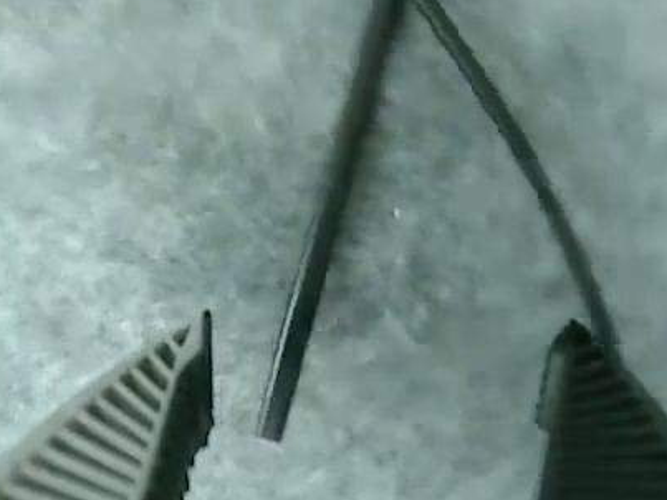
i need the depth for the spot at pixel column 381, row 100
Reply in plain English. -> Depth: 13.2 cm.
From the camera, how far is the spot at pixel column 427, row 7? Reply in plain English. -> That's 12.9 cm.
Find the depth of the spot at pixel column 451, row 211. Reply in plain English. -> Its depth is about 13.4 cm.
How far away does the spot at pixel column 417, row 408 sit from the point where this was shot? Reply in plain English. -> I'd estimate 14.0 cm.
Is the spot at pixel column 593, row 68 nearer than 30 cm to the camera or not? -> Yes.
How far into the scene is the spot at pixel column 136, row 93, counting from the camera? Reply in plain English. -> Roughly 13.5 cm.
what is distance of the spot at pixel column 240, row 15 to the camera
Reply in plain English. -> Looks like 13.1 cm.
